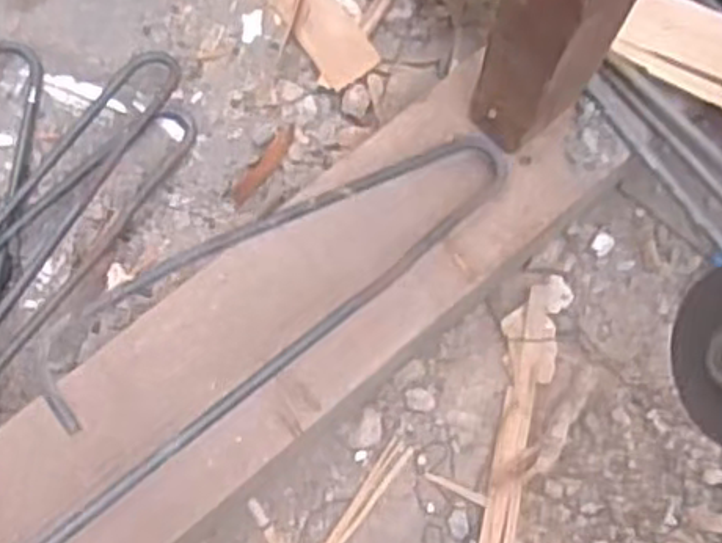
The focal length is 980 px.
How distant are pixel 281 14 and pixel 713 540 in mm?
453

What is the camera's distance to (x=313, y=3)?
71.2cm

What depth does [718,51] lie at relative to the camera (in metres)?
0.62

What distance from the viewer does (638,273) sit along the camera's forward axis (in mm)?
678

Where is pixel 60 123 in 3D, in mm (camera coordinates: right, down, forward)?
(-209, -103, 675)

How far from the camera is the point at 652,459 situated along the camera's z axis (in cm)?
63.6

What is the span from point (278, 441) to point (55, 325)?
0.554ft

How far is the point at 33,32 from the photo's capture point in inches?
26.85

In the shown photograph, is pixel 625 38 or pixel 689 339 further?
pixel 625 38

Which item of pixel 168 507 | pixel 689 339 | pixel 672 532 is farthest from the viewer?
pixel 672 532

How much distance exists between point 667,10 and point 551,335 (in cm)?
21.1

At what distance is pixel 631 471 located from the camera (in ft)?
2.07

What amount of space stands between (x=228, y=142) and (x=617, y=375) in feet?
0.99

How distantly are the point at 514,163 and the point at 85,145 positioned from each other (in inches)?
11.12

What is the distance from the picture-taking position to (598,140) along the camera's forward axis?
63.2 cm

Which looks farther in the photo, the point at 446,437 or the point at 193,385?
the point at 446,437

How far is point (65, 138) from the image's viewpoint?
65.2cm

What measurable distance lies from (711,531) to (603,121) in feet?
0.86

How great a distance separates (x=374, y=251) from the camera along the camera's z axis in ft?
1.95

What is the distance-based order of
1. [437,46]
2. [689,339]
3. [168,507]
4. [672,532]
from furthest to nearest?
[437,46]
[672,532]
[168,507]
[689,339]

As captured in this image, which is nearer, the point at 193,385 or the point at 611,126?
the point at 193,385

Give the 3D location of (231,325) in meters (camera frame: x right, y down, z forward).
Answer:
(-0.077, 0.032, 0.576)

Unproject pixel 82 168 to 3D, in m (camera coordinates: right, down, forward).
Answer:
(-0.188, -0.069, 0.652)
